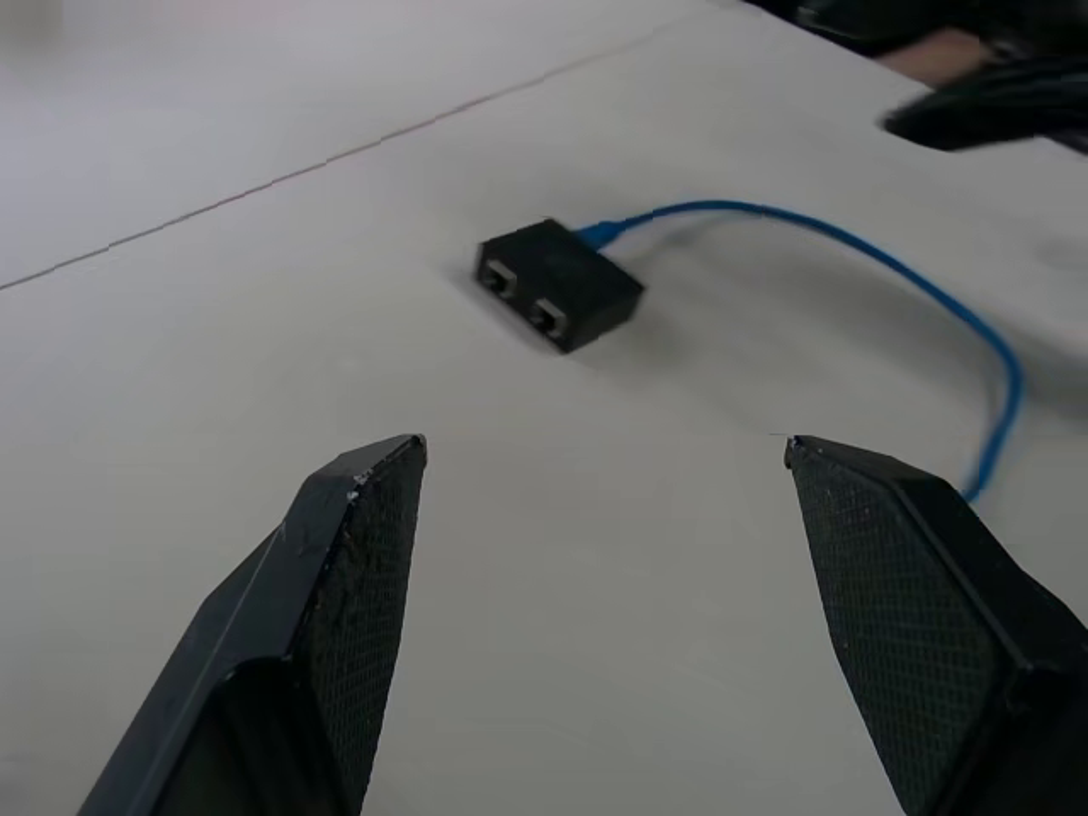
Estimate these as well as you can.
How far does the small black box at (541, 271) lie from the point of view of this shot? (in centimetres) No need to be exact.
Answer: 26 centimetres
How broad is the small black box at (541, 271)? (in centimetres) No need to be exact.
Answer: 6 centimetres
